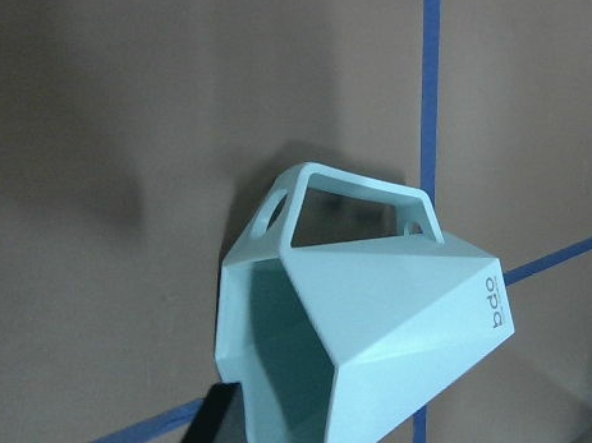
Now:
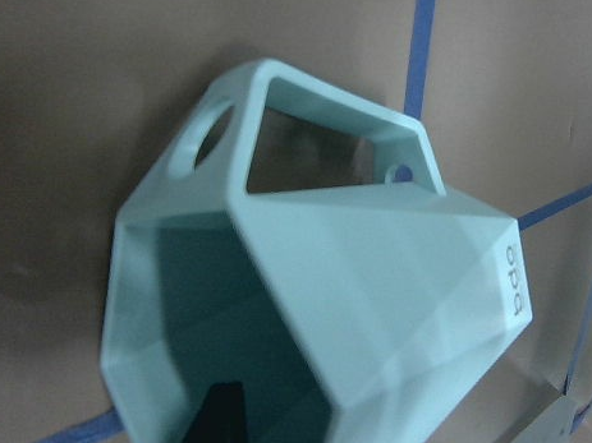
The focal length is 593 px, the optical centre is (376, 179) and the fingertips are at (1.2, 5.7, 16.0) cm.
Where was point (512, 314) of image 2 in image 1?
[490, 327]
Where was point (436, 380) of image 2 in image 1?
[417, 363]
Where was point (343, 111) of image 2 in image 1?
[365, 190]
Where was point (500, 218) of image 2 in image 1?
[483, 258]
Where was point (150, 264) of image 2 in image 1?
[242, 293]
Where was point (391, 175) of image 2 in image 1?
[408, 229]
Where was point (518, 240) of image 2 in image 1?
[499, 274]
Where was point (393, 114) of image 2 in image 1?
[402, 188]
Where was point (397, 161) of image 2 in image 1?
[410, 220]
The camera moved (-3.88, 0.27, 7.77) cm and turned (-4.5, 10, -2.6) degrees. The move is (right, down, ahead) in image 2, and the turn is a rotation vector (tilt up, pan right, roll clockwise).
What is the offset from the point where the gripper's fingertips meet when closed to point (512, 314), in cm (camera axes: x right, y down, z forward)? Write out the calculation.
Same point in image 1: (490, 327)
Lens distortion: small
Without the rotation = (490, 327) rotated by (4.5, -10, 2.6) degrees = (379, 279)
Shift in x = 379 − 512 = -133 px
Pixels from centre = 379 − 376 = 3 px
Depth = (focal length × move right − pixels from centre × move ahead) ÷ shift = (593 × (-3.88) − 3 × 7.77) ÷ (-133) = (-2300.84 − 23.31) ÷ (-133) = -2324.15 ÷ (-133) = 17.5 cm
Right of the camera = (x − centre x) × depth ÷ focal length = (512 − 376) × 17.5 ÷ 593 = 4.0 cm
Down from the camera = (y − centre y) × depth ÷ focal length = (314 − 179) × 17.5 ÷ 593 = 4.0 cm
Offset = (right, down, depth) − fingertips = (4.0, 4.0, 17.5) − (1.2, 5.7, 16.0) = (2.8, -1.7, 1.5) cm
Between the fingers? no
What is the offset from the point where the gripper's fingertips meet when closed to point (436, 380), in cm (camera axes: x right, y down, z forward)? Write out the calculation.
Same point in image 1: (417, 363)
Lens distortion: small
Without the rotation = (417, 363) rotated by (4.5, -10, 2.6) degrees = (306, 313)
Shift in x = 306 − 436 = -130 px
Pixels from centre = 306 − 376 = -70 px
Depth = (focal length × move right − pixels from centre × move ahead) ÷ shift = (593 × (-3.88) − (-70) × 7.77) ÷ (-130) = (-2300.84 − (-543.9)) ÷ (-130) = -1756.94 ÷ (-130) = 13.5 cm
Right of the camera = (x − centre x) × depth ÷ focal length = (436 − 376) × 13.5 ÷ 593 = 1.4 cm
Down from the camera = (y − centre y) × depth ÷ focal length = (380 − 179) × 13.5 ÷ 593 = 4.6 cm
Offset = (right, down, depth) − fingertips = (1.4, 4.6, 13.5) − (1.2, 5.7, 16.0) = (0.2, -1.1, -2.5) cm
Between the fingers? maybe
